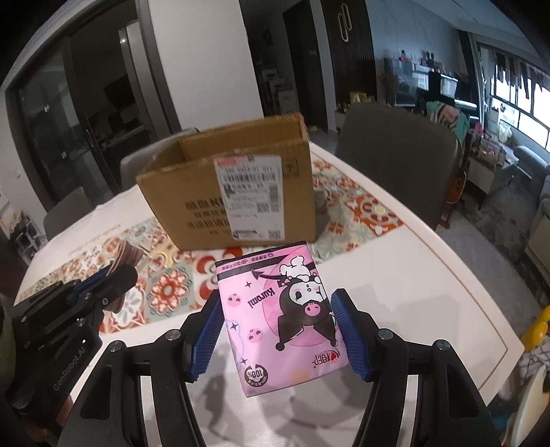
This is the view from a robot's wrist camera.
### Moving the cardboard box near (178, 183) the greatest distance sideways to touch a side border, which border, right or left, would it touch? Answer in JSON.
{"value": "right"}

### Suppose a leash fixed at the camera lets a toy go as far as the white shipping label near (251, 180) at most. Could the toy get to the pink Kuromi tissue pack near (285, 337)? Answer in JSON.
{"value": "yes"}

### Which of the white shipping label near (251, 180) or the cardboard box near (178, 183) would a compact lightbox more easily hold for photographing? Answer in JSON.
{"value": "the white shipping label"}

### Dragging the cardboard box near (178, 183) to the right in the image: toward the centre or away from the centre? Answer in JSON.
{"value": "toward the centre"}

